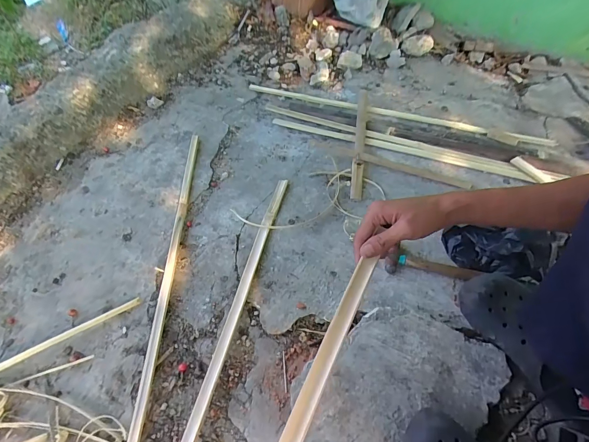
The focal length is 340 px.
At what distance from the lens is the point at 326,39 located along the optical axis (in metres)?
1.266

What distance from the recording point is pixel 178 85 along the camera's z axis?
1178 mm

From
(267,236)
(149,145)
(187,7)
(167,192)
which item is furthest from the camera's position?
(187,7)

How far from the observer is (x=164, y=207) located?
851mm

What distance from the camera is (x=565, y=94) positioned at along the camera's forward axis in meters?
1.000

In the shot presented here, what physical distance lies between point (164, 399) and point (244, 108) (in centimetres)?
83.8

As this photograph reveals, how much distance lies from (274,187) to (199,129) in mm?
329

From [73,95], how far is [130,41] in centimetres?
33.2

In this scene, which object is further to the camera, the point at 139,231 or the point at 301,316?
the point at 139,231

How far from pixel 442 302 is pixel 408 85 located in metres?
0.730

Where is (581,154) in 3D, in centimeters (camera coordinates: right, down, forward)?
(73.5, -17.0, 86.7)

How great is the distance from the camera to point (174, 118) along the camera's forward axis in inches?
41.85

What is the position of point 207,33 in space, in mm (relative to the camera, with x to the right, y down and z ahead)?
(-335, -726, 1307)

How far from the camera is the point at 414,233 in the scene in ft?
1.390

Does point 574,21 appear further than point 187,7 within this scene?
No

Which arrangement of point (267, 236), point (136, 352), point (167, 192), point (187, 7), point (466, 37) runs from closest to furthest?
point (136, 352) < point (267, 236) < point (167, 192) < point (466, 37) < point (187, 7)

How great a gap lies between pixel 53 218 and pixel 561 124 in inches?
54.23

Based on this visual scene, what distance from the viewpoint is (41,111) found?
968mm

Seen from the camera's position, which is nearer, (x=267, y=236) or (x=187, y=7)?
(x=267, y=236)

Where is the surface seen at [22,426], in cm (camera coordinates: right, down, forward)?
(-46.6, 35.1, 57.9)

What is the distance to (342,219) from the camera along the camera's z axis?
777 millimetres

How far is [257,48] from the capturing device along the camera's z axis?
1.307 m

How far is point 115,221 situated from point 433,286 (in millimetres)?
748
